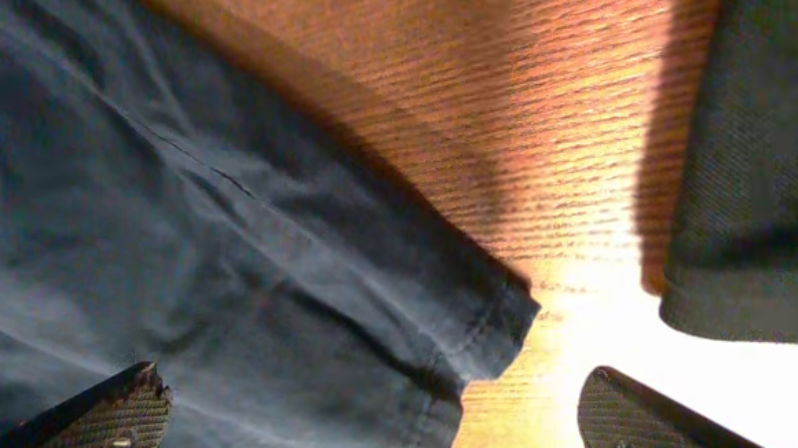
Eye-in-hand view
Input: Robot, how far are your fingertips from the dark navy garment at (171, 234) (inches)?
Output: 3.5 inches.
